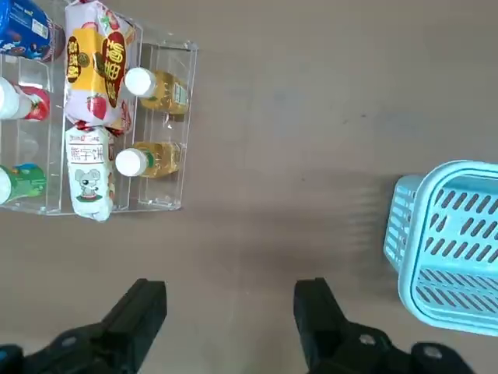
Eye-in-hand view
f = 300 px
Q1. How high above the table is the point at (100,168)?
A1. approx. 16.0 cm

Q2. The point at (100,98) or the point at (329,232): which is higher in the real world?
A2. the point at (100,98)

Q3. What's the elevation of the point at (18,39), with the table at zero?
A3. approx. 22.7 cm

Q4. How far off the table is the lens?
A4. approx. 58.7 cm

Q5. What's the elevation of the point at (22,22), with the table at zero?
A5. approx. 23.0 cm

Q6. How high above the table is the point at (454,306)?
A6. approx. 15.1 cm

